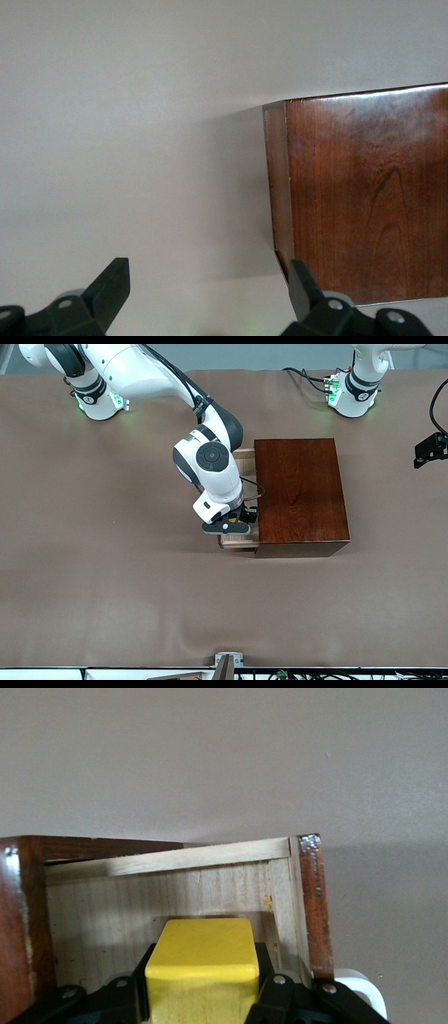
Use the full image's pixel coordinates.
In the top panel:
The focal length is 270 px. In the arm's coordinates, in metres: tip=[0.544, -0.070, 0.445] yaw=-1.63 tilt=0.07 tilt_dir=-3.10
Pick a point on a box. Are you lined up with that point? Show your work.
Box: at (364, 197)
Going straight down, the gripper lands at: (220, 166)
Gap right in the picture ≈ 0.220 m
Gap up in the picture ≈ -0.021 m
Picture right, in the arm's axes = (cos(yaw), sin(yaw)) = (cos(-1.63), sin(-1.63)) = (-0.059, -0.998)
Picture up, in the arm's axes = (-sin(yaw), cos(yaw)) = (0.998, -0.059)
Move = gap right * picture right + gap up * picture up = 0.220 * (-0.059, -0.998) + (-0.021) * (0.998, -0.059) = (-0.034, -0.218) m
New position = tip + move = (0.544, -0.070) + (-0.034, -0.218) = (0.510, -0.288) m
Length of the move = sqrt((-0.034)^2 + (-0.218)^2) = 0.221 m
Lined up (within 0.02 m)? 0.221 >= 0.02, so no
